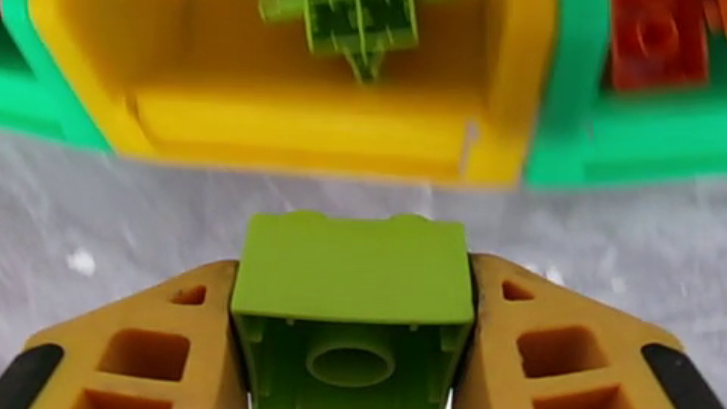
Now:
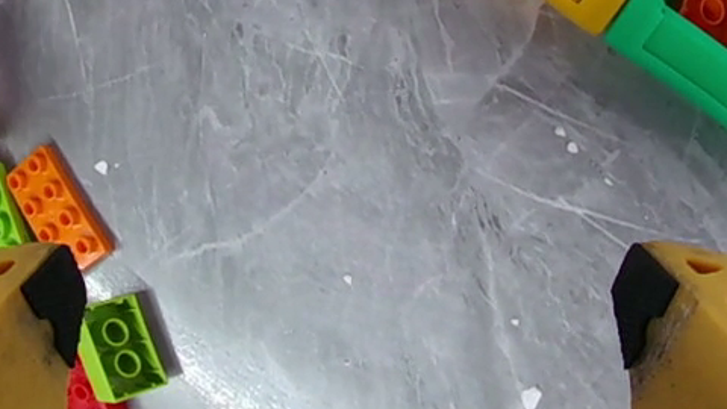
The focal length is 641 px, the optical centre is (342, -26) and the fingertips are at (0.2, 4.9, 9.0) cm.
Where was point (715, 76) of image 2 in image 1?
[702, 146]
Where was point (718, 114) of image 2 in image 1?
[726, 175]
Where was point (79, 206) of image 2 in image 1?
out of view
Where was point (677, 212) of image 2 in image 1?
[719, 260]
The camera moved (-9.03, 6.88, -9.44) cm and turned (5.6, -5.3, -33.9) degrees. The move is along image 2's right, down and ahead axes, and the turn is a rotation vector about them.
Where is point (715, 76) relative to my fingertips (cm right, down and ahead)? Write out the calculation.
In image 1: (702, 146)
Lens distortion: too large to triangulate
Estimated depth ≈ 22.6 cm
Right of the camera ≈ 15.4 cm
Down from the camera ≈ 4.2 cm
Offset = (right, down, depth) - fingertips = (15.4, 4.2, 22.6) - (0.2, 4.9, 9.0) = (15.2, -0.7, 13.6) cm
Would closing now pinch that exact spot? no
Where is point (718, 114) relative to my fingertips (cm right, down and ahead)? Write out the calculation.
In image 1: (726, 175)
Lens distortion: too large to triangulate
Estimated depth ≈ 22.9 cm
Right of the camera ≈ 16.0 cm
Down from the camera ≈ 5.9 cm
Offset = (right, down, depth) - fingertips = (16.0, 5.9, 22.9) - (0.2, 4.9, 9.0) = (15.8, 1.0, 13.9) cm
Would closing now pinch that exact spot? no
